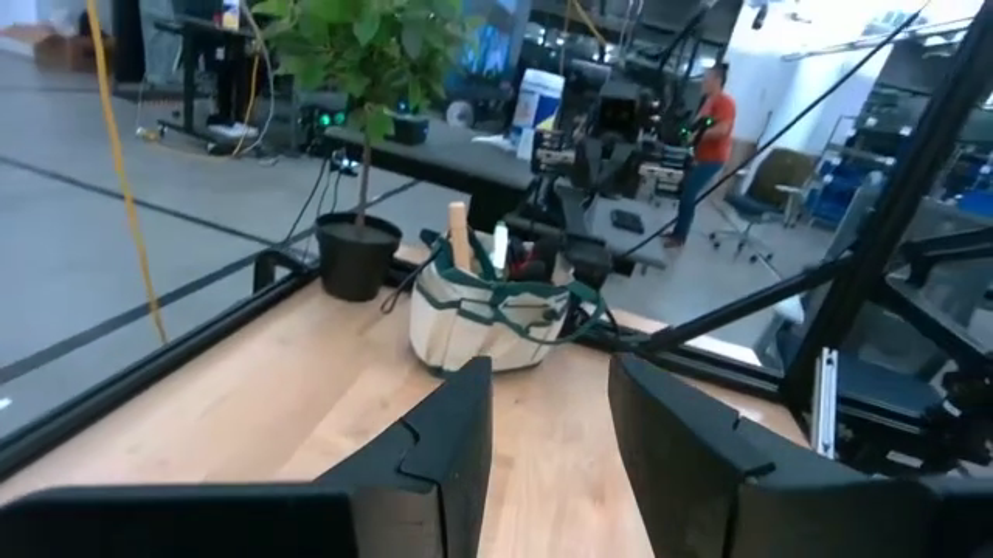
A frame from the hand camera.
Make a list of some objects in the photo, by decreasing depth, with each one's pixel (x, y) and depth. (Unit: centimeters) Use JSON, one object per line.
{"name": "blue chair", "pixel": [753, 211], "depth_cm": 523.1}
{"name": "cardboard box", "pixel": [75, 53], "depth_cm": 441.8}
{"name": "black desk", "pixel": [188, 28], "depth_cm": 395.3}
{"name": "office chair", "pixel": [880, 337], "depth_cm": 177.5}
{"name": "black desk", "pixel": [497, 182], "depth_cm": 105.3}
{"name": "black plant pot", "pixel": [354, 262], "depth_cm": 67.2}
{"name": "white canvas bag", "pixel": [456, 316], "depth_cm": 54.1}
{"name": "potted green plant", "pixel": [384, 55], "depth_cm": 54.1}
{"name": "wooden handle tool", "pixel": [458, 227], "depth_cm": 51.5}

